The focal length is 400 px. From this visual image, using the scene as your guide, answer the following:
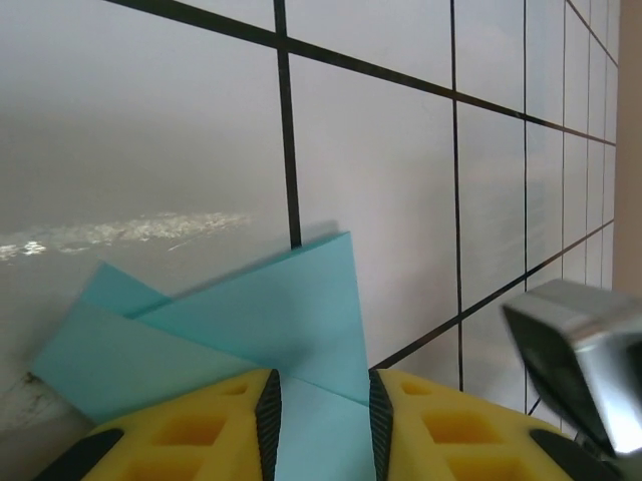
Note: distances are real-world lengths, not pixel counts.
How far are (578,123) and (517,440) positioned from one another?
38.6 cm

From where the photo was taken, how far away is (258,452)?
2.78 inches

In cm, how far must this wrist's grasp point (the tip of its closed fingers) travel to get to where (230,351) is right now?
2.4

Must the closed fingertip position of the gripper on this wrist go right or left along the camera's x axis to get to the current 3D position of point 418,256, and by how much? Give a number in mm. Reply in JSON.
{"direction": "right", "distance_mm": 37}

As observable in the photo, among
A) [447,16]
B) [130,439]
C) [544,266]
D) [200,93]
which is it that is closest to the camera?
[130,439]

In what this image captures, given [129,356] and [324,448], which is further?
[324,448]

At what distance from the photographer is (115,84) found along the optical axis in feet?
0.236

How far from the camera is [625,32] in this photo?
1.755 feet

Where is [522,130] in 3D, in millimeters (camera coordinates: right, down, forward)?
(123, -68, 239)

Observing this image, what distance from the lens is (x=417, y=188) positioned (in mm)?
151

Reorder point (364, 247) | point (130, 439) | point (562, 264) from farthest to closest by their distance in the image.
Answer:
point (562, 264) > point (364, 247) > point (130, 439)

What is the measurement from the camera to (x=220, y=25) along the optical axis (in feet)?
0.286

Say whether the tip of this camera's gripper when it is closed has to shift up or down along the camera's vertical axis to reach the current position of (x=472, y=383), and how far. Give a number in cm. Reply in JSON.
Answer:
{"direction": "down", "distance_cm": 3.7}

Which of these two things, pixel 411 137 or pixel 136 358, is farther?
pixel 411 137

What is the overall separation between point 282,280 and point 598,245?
48.5cm

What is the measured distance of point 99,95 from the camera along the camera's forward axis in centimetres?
7.0

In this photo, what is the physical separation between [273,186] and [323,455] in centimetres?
8.0

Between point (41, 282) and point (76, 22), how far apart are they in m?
0.044

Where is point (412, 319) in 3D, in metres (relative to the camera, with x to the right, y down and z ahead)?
(0.036, 0.029, 0.152)

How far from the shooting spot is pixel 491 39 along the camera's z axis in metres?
0.200

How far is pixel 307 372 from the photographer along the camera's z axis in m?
0.110

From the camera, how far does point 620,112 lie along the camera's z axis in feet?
1.789

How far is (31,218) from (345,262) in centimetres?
7.9

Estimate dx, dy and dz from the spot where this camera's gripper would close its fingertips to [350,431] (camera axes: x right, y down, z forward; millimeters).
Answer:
(9, 26, 33)

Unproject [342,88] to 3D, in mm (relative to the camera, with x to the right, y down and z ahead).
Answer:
(7, -46, 118)

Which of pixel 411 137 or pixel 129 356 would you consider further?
pixel 411 137
